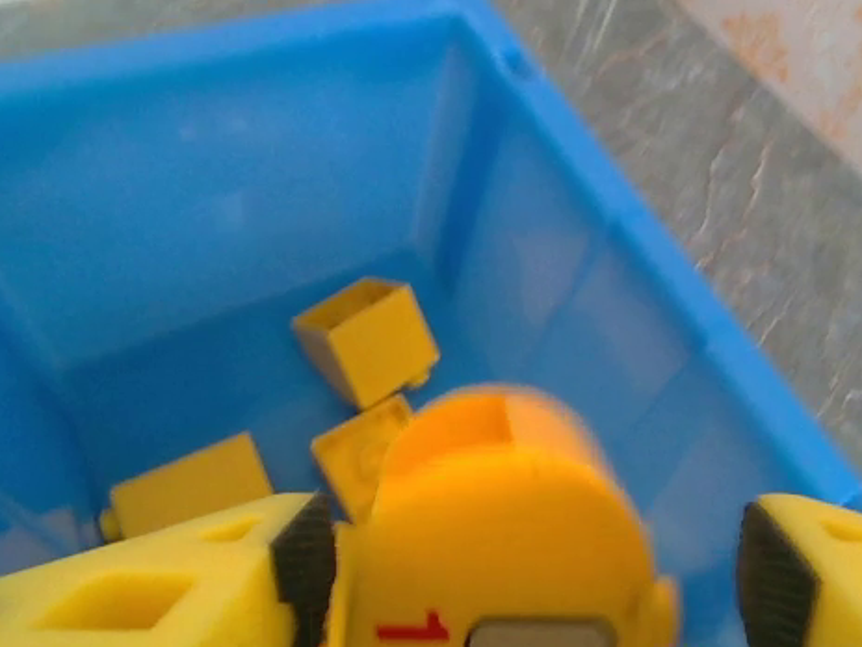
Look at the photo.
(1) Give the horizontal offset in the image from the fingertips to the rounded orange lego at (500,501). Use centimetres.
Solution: Left: 0.4 centimeters.
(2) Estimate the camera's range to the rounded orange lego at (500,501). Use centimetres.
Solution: 7.6 centimeters.
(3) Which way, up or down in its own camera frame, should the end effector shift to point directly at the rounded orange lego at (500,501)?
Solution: Up.
